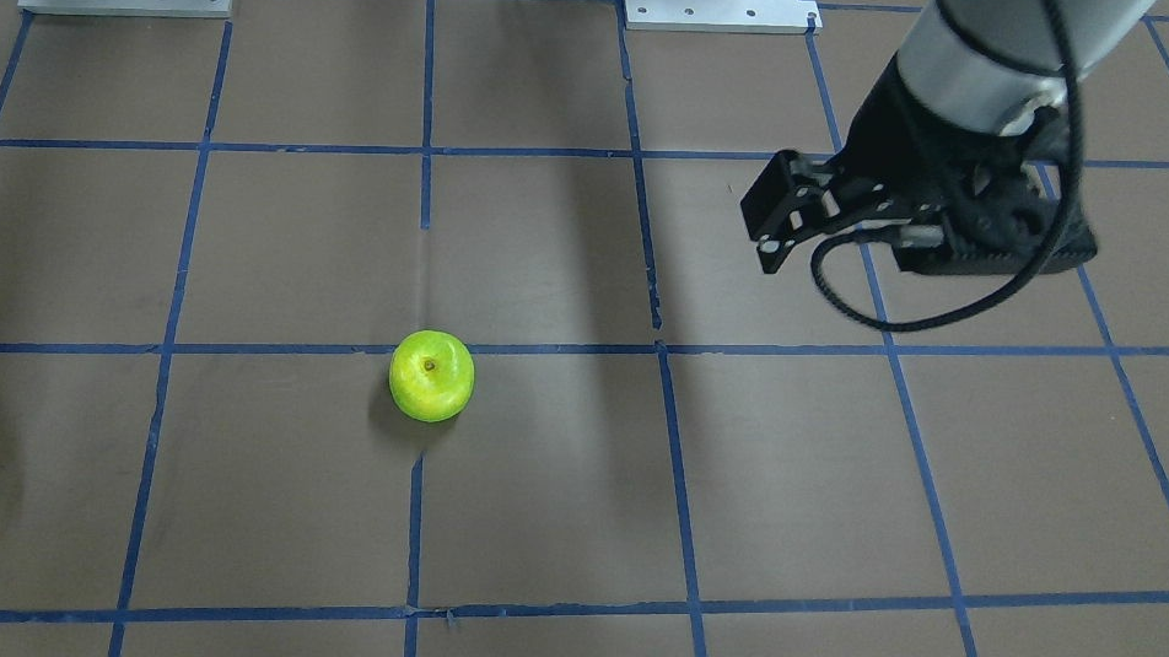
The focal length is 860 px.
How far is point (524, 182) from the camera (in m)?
0.953
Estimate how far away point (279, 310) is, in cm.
86.6
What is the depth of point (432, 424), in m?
0.810
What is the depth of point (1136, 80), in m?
1.080
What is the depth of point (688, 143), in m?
0.992
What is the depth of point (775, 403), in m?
0.839
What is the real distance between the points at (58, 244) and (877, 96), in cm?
80.0
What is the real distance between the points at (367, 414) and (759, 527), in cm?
37.7
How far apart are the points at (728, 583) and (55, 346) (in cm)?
67.1
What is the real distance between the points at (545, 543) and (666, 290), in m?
0.286
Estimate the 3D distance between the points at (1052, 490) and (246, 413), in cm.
77.1
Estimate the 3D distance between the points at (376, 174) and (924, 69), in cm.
64.6
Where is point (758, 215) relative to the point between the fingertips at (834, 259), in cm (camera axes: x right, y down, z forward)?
-6.6, -2.9, -5.1
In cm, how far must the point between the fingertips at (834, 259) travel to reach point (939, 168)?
15.0
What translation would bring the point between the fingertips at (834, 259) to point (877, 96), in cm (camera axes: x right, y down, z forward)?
-2.9, -8.9, -12.6
